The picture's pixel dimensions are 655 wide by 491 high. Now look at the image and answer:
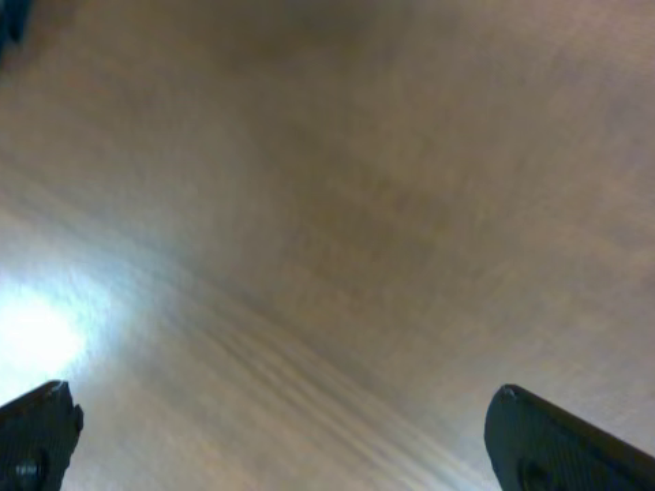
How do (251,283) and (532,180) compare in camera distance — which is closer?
(532,180)

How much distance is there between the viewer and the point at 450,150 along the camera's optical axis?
28.0cm

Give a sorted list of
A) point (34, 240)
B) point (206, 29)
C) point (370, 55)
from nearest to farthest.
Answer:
point (370, 55) → point (206, 29) → point (34, 240)

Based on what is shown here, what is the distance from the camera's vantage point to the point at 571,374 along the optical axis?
0.260m

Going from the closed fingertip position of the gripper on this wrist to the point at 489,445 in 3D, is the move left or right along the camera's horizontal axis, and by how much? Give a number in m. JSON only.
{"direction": "right", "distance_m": 0.045}

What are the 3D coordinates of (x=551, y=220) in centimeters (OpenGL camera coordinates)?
(12.7, 1.4, -26.5)

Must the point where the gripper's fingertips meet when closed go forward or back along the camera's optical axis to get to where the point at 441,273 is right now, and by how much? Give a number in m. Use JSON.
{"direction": "forward", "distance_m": 0.183}

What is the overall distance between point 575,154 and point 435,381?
6.03 inches

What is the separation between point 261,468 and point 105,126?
0.939ft

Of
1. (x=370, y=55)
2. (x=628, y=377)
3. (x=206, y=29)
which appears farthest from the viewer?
(x=206, y=29)

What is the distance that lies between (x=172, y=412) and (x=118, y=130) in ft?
0.732

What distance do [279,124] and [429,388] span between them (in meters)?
0.198

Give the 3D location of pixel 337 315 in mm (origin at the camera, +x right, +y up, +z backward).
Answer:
(6, -46, -291)

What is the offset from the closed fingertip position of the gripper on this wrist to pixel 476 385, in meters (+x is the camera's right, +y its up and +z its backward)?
(0.097, -0.048, -0.176)

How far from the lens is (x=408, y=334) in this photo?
11.03 inches

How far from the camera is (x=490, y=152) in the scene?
0.275 m

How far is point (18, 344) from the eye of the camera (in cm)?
35.3

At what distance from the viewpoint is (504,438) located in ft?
0.307

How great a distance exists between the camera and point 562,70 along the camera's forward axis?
10.54 inches

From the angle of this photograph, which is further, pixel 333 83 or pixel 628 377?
pixel 333 83

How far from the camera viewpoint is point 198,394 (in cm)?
31.1

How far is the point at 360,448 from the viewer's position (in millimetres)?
283

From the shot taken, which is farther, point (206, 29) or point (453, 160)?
point (206, 29)

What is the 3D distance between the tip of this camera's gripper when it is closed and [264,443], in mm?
230

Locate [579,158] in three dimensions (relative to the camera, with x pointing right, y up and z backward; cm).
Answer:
(14.1, 4.9, -26.4)

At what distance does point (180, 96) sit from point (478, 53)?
208 mm

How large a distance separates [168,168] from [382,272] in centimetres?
17.7
